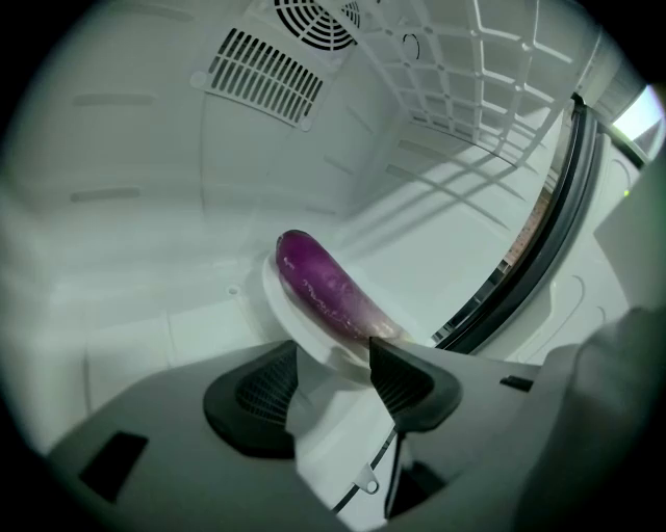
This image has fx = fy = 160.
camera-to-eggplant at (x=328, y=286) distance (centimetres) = 10.1
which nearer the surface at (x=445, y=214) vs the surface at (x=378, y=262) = surface at (x=445, y=214)
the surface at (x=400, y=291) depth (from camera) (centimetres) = 21.6
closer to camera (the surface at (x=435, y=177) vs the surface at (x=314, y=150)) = surface at (x=314, y=150)
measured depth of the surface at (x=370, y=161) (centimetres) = 20.3
